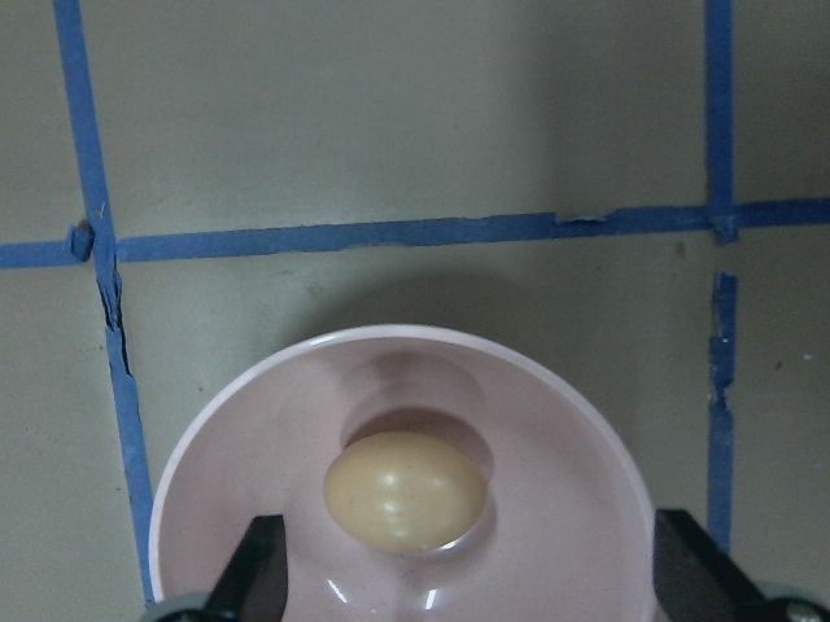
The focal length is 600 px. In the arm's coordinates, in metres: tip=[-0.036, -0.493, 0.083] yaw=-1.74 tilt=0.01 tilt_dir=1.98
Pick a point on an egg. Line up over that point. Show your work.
Egg: at (403, 493)
Where the gripper would land: (456, 461)
Gap right in the image: about -0.018 m
Gap up in the image: about -0.008 m
Image right, in the arm's axes = (cos(yaw), sin(yaw)) = (cos(-1.74), sin(-1.74)) = (-0.168, -0.986)
Image up, in the arm's axes = (-sin(yaw), cos(yaw)) = (0.986, -0.168)
Move = gap right * image right + gap up * image up = -0.018 * (-0.168, -0.986) + (-0.008) * (0.986, -0.168) = (-0.005, 0.019) m
New position = tip + move = (-0.036, -0.493) + (-0.005, 0.019) = (-0.041, -0.474) m
Length of the move = sqrt((-0.005)^2 + 0.019^2) = 0.01965 m
Lined up before the move (within 0.02 m)? 0.01965 < 0.02, so yes
